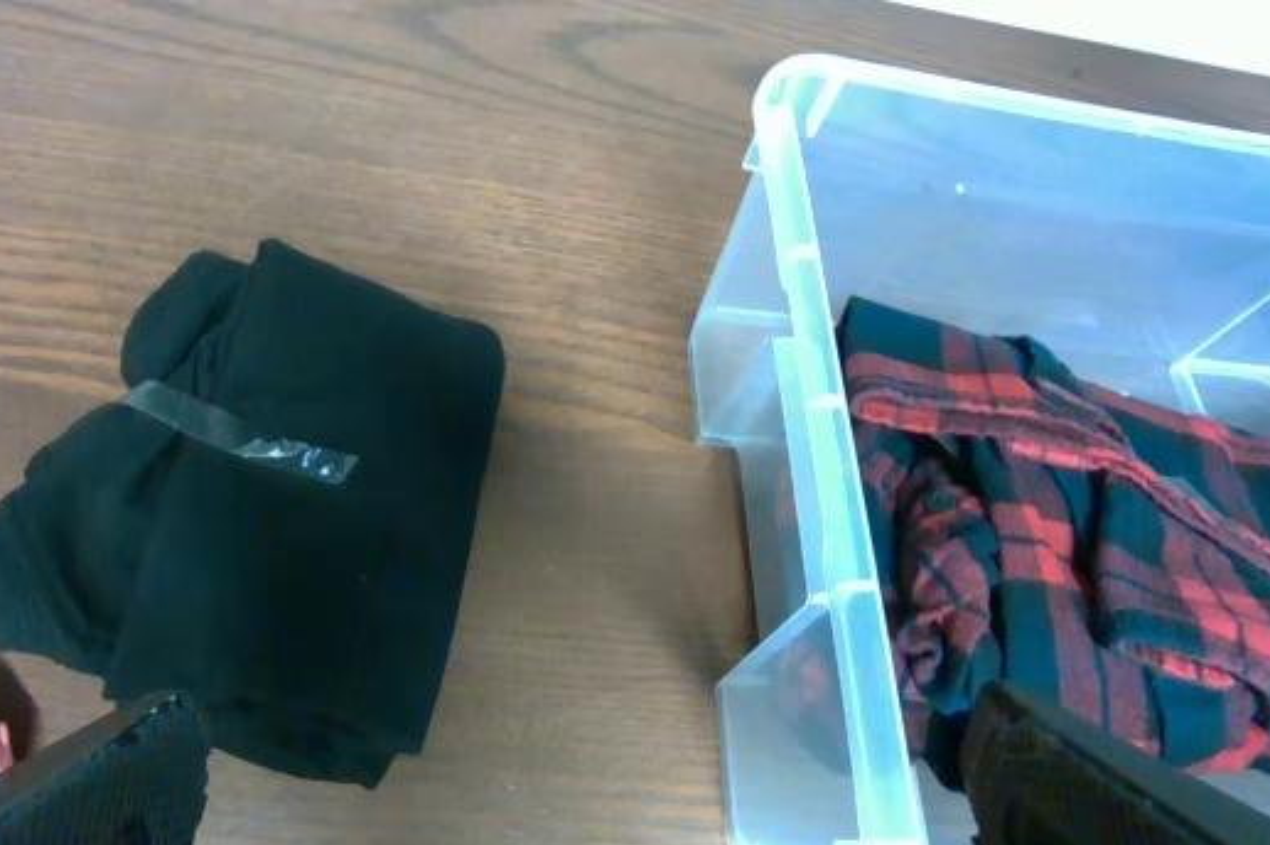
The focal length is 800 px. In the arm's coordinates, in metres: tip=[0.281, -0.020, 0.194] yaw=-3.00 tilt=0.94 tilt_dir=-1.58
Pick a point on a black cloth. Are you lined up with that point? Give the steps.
Black cloth: at (237, 580)
Going straight down, the gripper lands at: (440, 805)
Offset right in the image ≈ -0.070 m
Offset up in the image ≈ 0.060 m
Image right, in the arm's axes = (cos(yaw), sin(yaw)) = (cos(-3.00), sin(-3.00)) = (-0.990, -0.141)
Image up, in the arm's axes = (-sin(yaw), cos(yaw)) = (0.141, -0.990)
Move = offset right × image right + offset up × image up = -0.070 × (-0.990, -0.141) + 0.060 × (0.141, -0.990) = (0.078, -0.050) m
New position = tip + move = (0.281, -0.020) + (0.078, -0.050) = (0.359, -0.070) m
Length of the move = √(0.078² + (-0.050)²) = 0.093 m
Lined up (within 0.02 m)? 0.093 ≥ 0.02, so no
